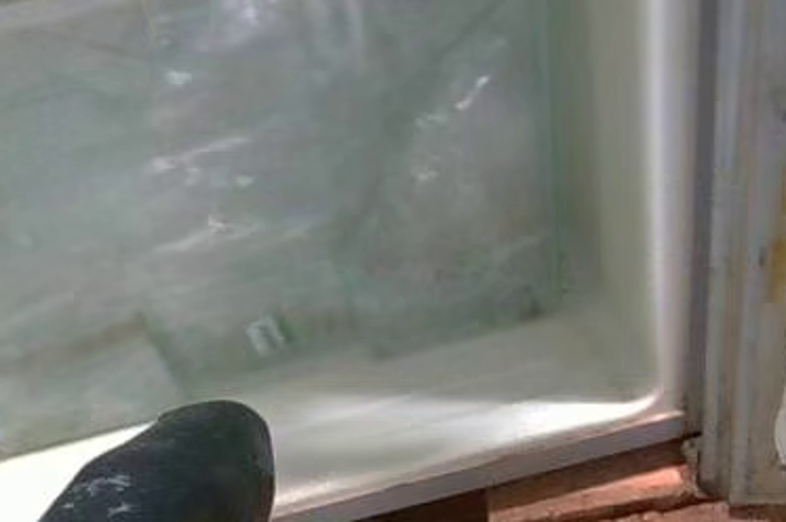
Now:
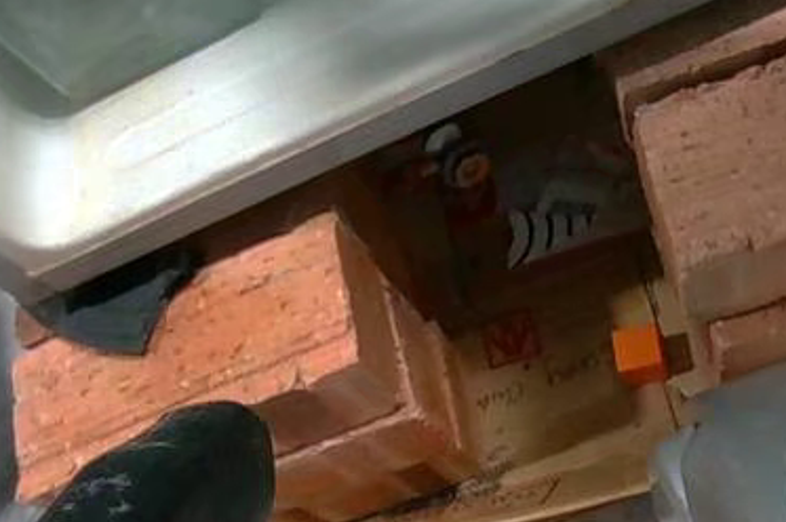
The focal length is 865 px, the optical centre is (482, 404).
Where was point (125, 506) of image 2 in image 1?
on the gripper
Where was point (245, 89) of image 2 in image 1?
hidden
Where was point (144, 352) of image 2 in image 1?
out of view
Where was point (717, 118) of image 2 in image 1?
out of view
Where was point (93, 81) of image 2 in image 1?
[24, 439]
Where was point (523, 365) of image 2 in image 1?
out of view
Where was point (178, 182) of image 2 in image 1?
out of view
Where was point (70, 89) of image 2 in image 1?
out of view
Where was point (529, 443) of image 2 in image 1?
out of view
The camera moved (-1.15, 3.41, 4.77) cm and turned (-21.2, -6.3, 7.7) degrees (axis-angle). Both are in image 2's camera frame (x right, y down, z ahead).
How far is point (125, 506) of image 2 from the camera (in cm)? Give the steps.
In image 1: it moves with the camera, so can't triangulate
Estimated depth ≈ 7.1 cm
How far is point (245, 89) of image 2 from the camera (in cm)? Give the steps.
In image 1: hidden, so can't triangulate
Estimated depth ≈ 40.5 cm
